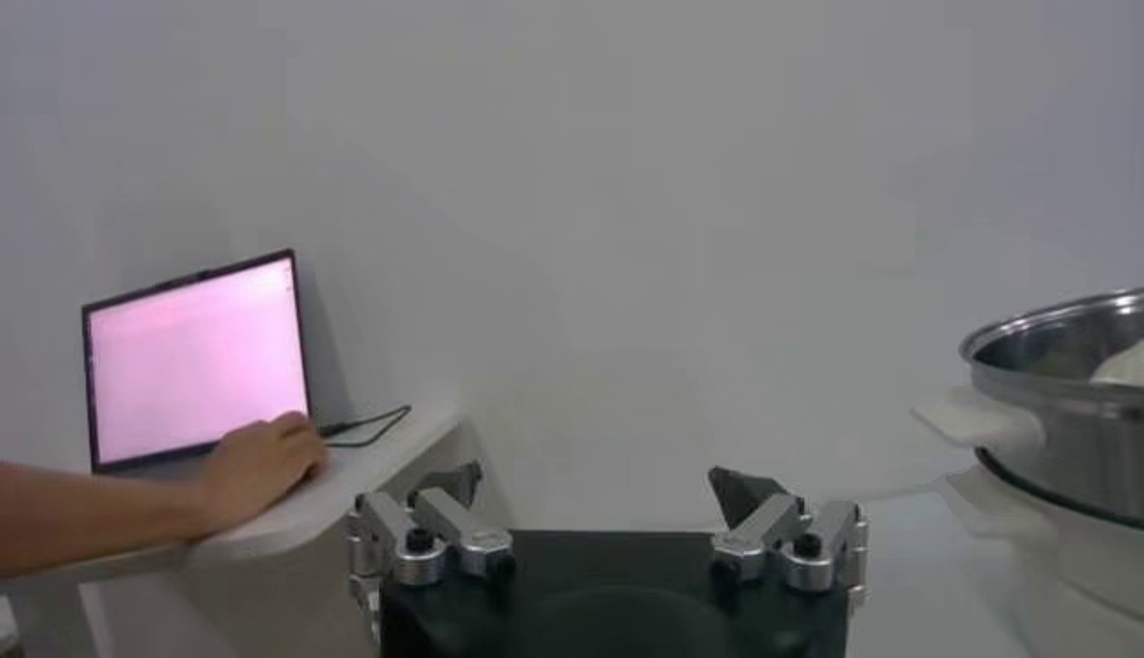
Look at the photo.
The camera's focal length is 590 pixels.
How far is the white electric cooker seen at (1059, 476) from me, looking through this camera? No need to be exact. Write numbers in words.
thirty-two centimetres
